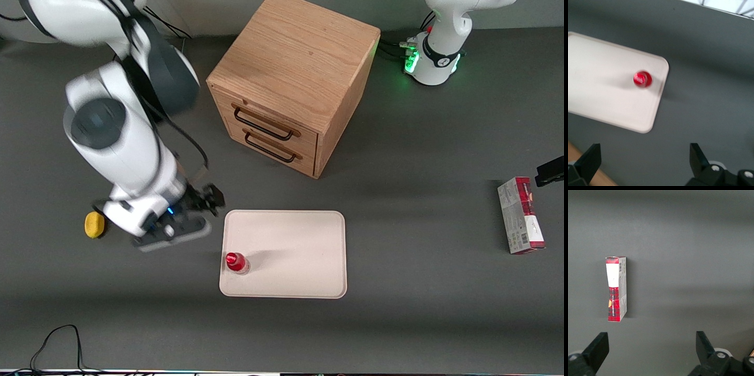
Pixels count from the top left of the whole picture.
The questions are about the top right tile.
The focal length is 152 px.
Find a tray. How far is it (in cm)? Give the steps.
Position in the image: (592, 86)
Opposite edges: (596, 119), (617, 44)
Apparent size = sqrt((617 - 596)^2 + (119 - 44)^2) = 78 px
Actual size ≈ 27.4 cm
Depth = focal length * actual size / apparent size = 152 * 27.4 / 78 = 53.4 cm
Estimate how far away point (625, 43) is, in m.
0.515
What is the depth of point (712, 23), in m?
0.506
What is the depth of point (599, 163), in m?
0.136
